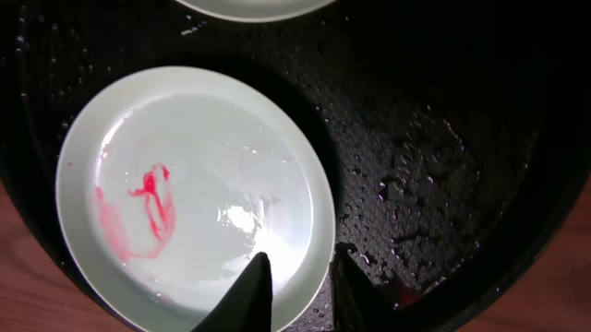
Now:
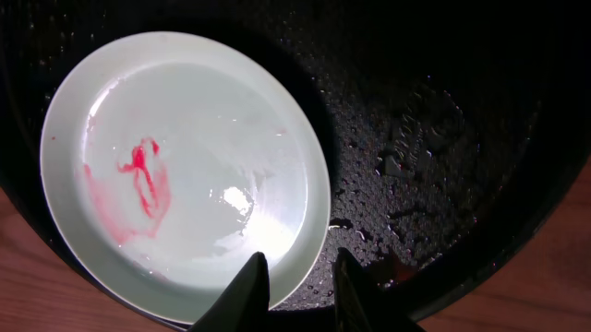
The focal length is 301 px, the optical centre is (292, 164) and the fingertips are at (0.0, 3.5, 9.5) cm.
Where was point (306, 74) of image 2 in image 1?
[311, 104]
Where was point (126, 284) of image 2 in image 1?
[134, 307]
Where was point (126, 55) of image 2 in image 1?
[140, 87]
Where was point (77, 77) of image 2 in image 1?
[94, 107]
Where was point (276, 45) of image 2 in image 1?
[283, 77]
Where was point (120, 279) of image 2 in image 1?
[128, 302]
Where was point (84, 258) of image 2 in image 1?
[94, 281]
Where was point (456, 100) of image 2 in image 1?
[455, 129]
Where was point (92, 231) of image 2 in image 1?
[103, 253]
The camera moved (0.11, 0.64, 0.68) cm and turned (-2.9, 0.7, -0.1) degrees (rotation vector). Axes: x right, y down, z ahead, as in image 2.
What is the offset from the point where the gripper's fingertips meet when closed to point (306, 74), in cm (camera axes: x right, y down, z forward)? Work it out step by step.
In image 1: (311, 104)
Lens distortion: small
Corrected for the turn = (311, 104) rotated by (2.9, -0.7, 0.1) degrees = (308, 88)
Shift in y = 88 − 74 = 14 px
Pixels from centre = 88 − 164 = -76 px
Depth = (focal length × move down − pixels from centre × move ahead) ÷ shift = (301 × 0.64 − (-76) × 0.68) ÷ 14 = (192.64 − (-51.68)) ÷ 14 = 244.32 ÷ 14 = 17.5 cm
Right of the camera = (x − centre x) × depth ÷ focal length = (306 − 292) × 17.5 ÷ 301 = 0.8 cm
Down from the camera = (y − centre y) × depth ÷ focal length = (74 − 164) × 17.5 ÷ 301 = -5.2 cm
From the fingertips = (right, down, depth) − fingertips = (0.8, -5.2, 17.5) − (0.0, 3.5, 9.5) = (0.8, -8.7, 8.0) cm
Between the fingers? no
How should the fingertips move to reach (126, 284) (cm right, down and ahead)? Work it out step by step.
In image 1: (134, 307)
Lens distortion: small
Corrected for the turn = (134, 307) rotated by (2.9, -0.7, 0.1) degrees = (133, 289)
Shift in x = 133 − 126 = 7 px, too small to triangulate
Depth ≈ 21.6 cm
Right of the camera ≈ -12.1 cm
Down from the camera ≈ 8.7 cm
From the fingertips = (right, down, depth) − fingertips = (-12.1, 8.7, 21.6) − (0.0, 3.5, 9.5) = (-12.1, 5.2, 12.1) cm
Between the fingers? no
